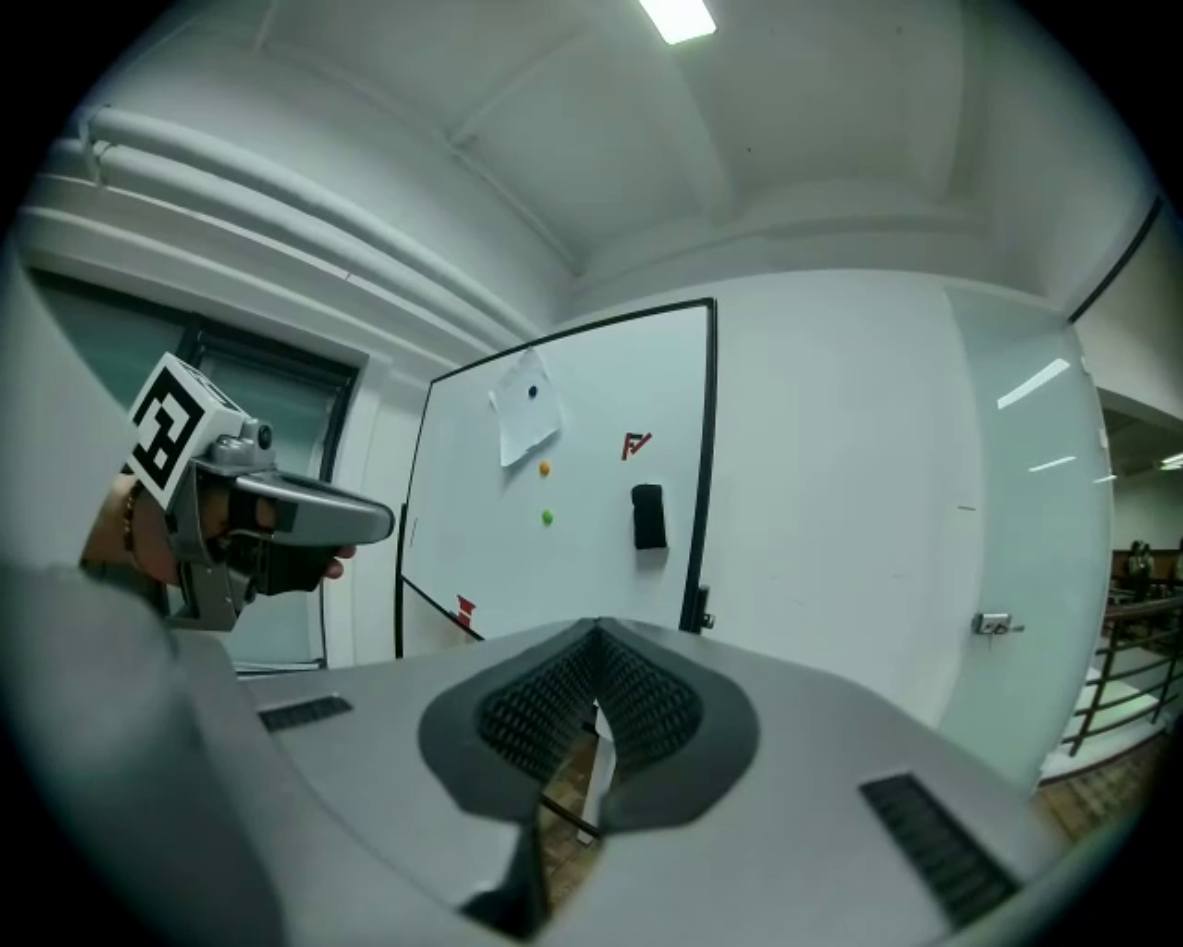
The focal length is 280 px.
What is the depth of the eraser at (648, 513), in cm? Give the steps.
Physical size ≈ 11.1 cm
Edges: (647, 484), (650, 547)
Size in the image = √((650 - 647)² + (547 - 484)²) = 63 px
Depth = focal length × physical size / size in the image = 280 × 11.1 / 63 = 49.3 cm
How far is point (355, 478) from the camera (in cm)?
104.5
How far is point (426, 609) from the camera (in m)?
1.34
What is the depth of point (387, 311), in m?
1.05
